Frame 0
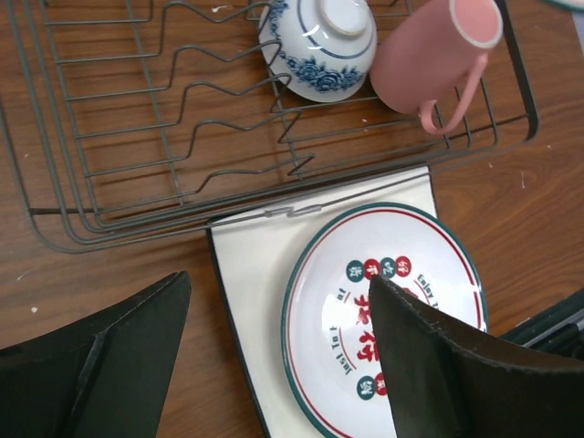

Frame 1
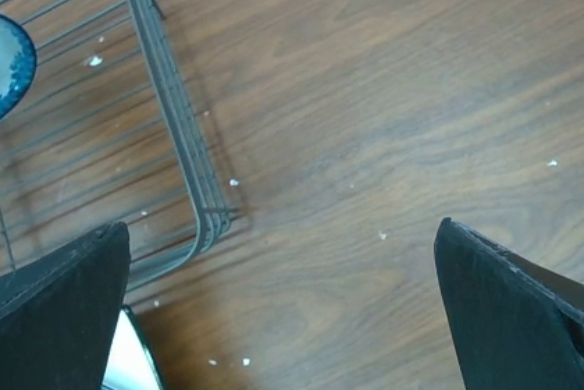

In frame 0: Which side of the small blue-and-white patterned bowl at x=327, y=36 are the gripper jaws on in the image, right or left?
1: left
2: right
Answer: 1
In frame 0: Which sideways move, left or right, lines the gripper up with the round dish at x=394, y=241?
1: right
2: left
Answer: 1
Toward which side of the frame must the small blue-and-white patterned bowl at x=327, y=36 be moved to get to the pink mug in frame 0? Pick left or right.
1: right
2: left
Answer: 1
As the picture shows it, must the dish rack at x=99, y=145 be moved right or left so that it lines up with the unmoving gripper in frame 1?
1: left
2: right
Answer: 2
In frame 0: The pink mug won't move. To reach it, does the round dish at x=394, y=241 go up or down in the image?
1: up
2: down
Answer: 1
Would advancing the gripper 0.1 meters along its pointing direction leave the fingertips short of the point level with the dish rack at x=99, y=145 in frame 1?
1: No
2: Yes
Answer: 2
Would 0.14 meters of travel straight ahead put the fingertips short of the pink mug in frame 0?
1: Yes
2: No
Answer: 1
